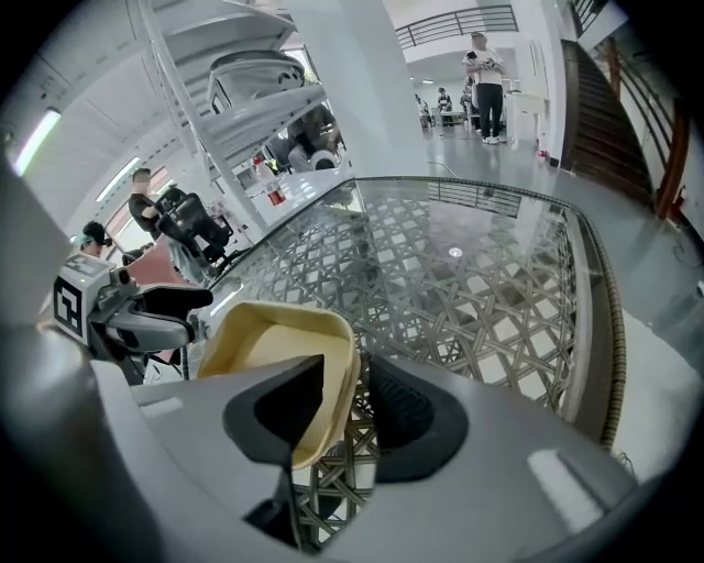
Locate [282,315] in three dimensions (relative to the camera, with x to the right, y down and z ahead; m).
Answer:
(-0.070, 0.039, 0.164)

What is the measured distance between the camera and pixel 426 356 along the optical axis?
13.7 cm

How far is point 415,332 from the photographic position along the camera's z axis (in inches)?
6.10

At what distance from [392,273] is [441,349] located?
0.11m

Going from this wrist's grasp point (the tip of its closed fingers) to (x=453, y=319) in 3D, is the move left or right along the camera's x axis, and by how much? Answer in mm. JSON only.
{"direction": "right", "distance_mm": 112}

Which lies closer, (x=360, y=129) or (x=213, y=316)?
(x=213, y=316)

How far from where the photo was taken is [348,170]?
69.1 cm

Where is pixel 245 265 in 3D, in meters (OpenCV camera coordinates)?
(-0.245, -0.029, 0.357)

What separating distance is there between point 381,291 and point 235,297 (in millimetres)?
281

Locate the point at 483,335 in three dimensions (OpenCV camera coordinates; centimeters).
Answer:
(12.6, 5.5, 12.7)

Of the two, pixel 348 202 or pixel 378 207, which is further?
pixel 348 202

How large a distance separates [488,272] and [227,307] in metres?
0.43

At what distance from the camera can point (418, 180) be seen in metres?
0.35

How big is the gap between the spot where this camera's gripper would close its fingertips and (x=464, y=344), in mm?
117

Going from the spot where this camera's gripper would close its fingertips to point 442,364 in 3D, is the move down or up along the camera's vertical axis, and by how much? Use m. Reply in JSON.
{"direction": "down", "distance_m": 0.025}

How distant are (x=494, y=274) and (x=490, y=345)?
0.284ft

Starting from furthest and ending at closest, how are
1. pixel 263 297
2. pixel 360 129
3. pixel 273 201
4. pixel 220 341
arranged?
pixel 273 201
pixel 360 129
pixel 263 297
pixel 220 341

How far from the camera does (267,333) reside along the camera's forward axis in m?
0.18

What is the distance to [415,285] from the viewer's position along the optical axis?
189 mm

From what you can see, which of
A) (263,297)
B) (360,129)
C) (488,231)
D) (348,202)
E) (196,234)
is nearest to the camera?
(488,231)

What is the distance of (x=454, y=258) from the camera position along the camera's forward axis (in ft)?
0.63

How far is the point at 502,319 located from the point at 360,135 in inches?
25.65

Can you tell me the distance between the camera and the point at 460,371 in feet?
0.39

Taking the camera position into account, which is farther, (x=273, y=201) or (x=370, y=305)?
(x=273, y=201)

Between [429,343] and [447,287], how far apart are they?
0.224 feet

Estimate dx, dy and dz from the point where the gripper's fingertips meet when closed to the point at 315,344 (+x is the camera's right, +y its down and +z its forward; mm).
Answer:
(-26, 13, 48)

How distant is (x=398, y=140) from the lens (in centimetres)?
44.3
